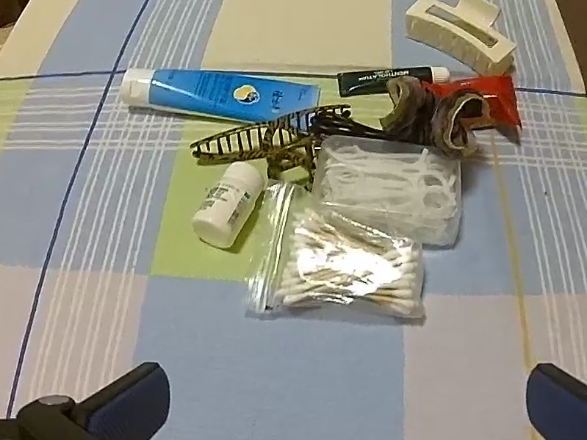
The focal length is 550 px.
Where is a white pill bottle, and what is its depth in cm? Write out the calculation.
Pixel: (230, 200)
Opposite edges: (206, 241), (251, 164)
Apparent size = sqrt((251 - 206)^2 + (241 - 164)^2) = 89 px
Physical size ≈ 5.3 cm
Distance from the camera = focal length * physical size / apparent size = 550 * 5.3 / 89 = 32.8 cm
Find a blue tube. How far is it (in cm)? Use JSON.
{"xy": [242, 98], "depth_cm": 37.1}
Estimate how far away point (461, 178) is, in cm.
32.3
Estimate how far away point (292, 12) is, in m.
0.43
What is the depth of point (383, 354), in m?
0.29
